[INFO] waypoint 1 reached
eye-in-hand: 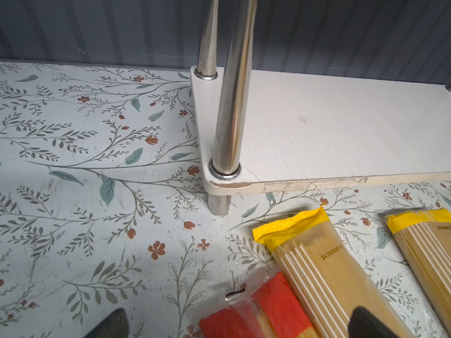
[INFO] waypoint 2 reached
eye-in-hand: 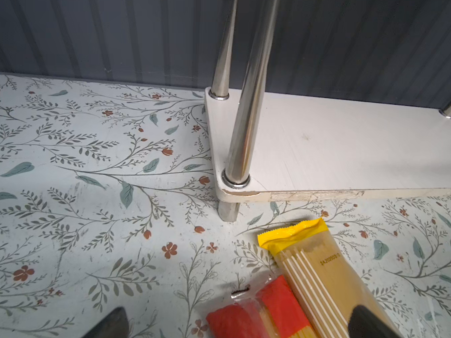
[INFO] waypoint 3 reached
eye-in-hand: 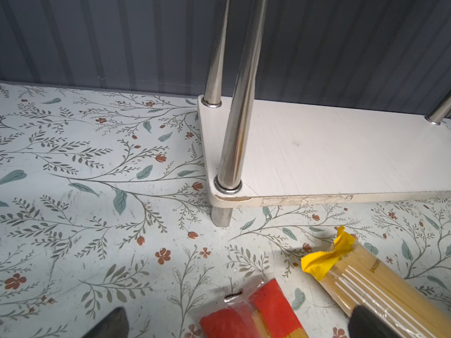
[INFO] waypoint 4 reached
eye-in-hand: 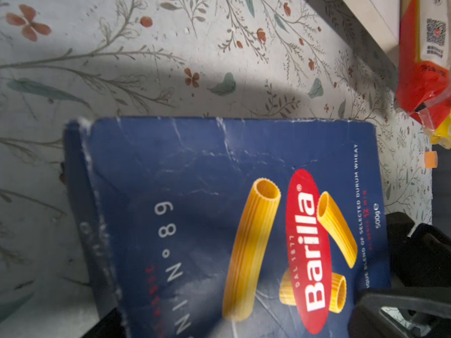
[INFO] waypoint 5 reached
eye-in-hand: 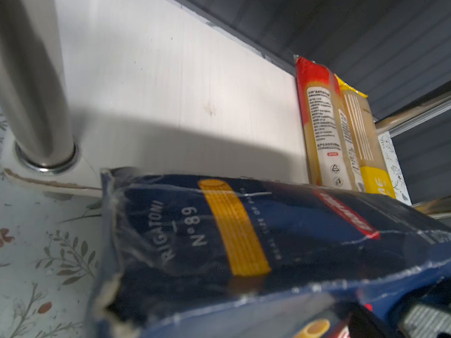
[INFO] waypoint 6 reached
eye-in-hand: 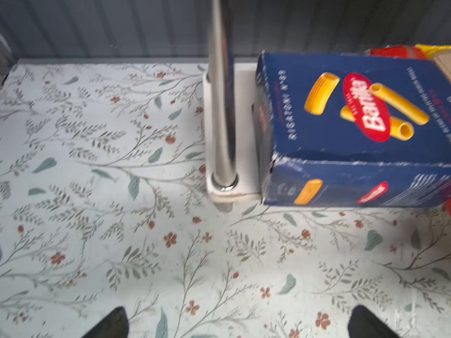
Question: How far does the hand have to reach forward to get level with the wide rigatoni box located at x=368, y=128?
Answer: Looking down the gripper's axis, the fingertips are behind the wide rigatoni box located at x=368, y=128 by 14.0 cm.

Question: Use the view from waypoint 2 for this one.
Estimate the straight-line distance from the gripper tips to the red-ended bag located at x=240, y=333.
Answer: Distance from the claw tips to the red-ended bag located at x=240, y=333 is estimated at 10.4 cm.

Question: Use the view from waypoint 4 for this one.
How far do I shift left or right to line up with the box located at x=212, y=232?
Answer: Measured left/right from the fingertips, the box located at x=212, y=232 sits 0.9 cm to the left.

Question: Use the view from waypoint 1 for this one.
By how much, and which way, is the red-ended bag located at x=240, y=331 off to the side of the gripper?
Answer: Centering the tool tip on the red-ended bag located at x=240, y=331 calls for a sideways translation of 0.3 cm to the right.

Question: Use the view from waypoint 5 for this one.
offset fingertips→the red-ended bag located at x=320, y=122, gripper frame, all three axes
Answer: I can touch the red-ended bag located at x=320, y=122 with my fingertips by moving 10.6 cm to the right, 3.3 cm up and 22.6 cm forward.

